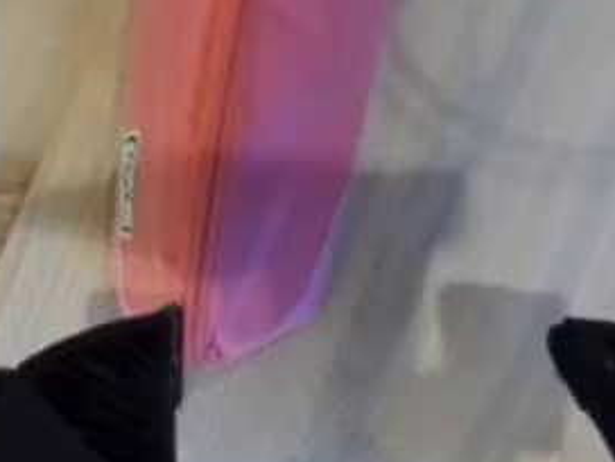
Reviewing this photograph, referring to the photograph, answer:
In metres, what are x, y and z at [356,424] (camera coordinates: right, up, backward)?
(0.019, -0.077, -0.331)

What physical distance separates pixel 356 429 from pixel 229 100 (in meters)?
0.151

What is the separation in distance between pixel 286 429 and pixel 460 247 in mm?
99

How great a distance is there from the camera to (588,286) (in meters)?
0.345

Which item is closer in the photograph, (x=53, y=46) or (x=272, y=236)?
(x=272, y=236)

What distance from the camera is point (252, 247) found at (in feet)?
0.880

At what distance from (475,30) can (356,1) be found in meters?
0.079

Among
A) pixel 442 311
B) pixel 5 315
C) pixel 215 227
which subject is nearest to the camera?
pixel 215 227

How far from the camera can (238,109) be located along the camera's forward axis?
0.249 meters

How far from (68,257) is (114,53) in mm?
83

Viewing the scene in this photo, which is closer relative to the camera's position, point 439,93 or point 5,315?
point 5,315

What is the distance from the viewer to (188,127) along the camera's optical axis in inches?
9.67

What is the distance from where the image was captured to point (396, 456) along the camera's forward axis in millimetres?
333

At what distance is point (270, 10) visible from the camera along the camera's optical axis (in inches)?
9.94

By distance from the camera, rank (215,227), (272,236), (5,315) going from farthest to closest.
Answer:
(5,315) > (272,236) > (215,227)

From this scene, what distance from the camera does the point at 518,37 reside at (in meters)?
0.345

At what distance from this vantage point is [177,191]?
247mm

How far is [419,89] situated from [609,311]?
0.115 metres

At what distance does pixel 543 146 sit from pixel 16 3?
0.216m

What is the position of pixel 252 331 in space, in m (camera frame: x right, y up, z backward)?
(-0.019, -0.035, -0.283)

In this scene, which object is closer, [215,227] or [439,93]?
[215,227]

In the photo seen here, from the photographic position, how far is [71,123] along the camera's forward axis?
32.2 centimetres

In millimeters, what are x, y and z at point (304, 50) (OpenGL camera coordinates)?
(-2, 56, -265)
